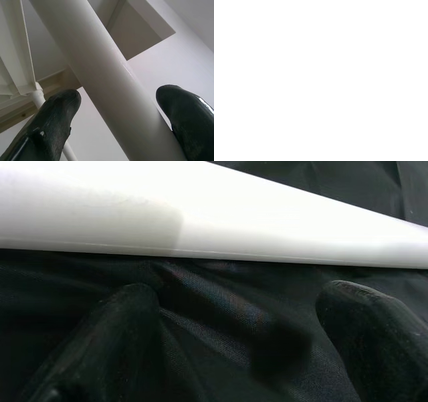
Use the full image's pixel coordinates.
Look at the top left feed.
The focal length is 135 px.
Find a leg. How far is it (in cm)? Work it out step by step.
Pixel: (110, 84)
Endpoints: (87, 93), (128, 67)
Size in pixels = √((128 − 87)² + (93 − 67)²) = 49 px
Physical size ≈ 3.0 cm
Depth = focal length × physical size ÷ size in pixels = 135 × 3.0 ÷ 49 = 8.3 cm
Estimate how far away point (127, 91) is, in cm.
7.6
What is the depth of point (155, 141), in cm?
7.0
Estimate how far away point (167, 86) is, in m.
0.085
